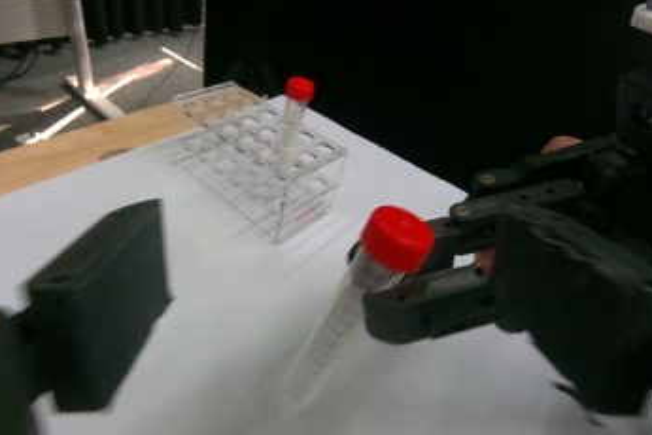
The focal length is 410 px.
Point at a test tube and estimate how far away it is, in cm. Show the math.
Position in the image: (301, 87)
Opposite edges: (279, 169), (302, 78)
Apparent size = √((302 - 279)² + (169 - 78)²) = 94 px
True size ≈ 7.5 cm
Distance = focal length · true size / apparent size = 410 · 7.5 / 94 = 32.7 cm
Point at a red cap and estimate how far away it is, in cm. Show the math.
Position in the image: (397, 237)
Opposite edges: (366, 224), (427, 254)
Apparent size = √((427 - 366)² + (254 - 224)²) = 68 px
True size ≈ 2.0 cm
Distance = focal length · true size / apparent size = 410 · 2.0 / 68 = 12.1 cm
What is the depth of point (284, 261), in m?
0.35
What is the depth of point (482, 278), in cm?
12.9
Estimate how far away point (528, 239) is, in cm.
8.0
